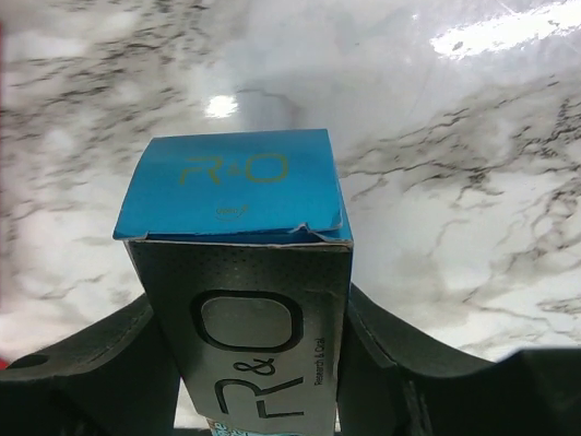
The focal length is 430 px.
[request] Find the depth of the surface at (499, 255).
[reply] 18.0 centimetres
[request] Find the depth of the surface at (236, 377).
[reply] 12.5 centimetres
[request] Find the depth of the surface at (384, 191).
[reply] 16.8 centimetres
[request] Find the depth of the surface at (234, 93).
[reply] 15.2 centimetres
[request] Find the depth of the surface at (163, 387).
[reply] 9.9 centimetres
[request] Find the depth of the surface at (414, 311).
[reply] 20.7 centimetres
[request] I need the actual distance from the surface at (163, 387) to the surface at (499, 255), not the on-screen one.
[reply] 14.4 centimetres
[request] Roughly how far is the surface at (384, 191) from the surface at (414, 311) in the actual scene?
[reply] 7.1 centimetres
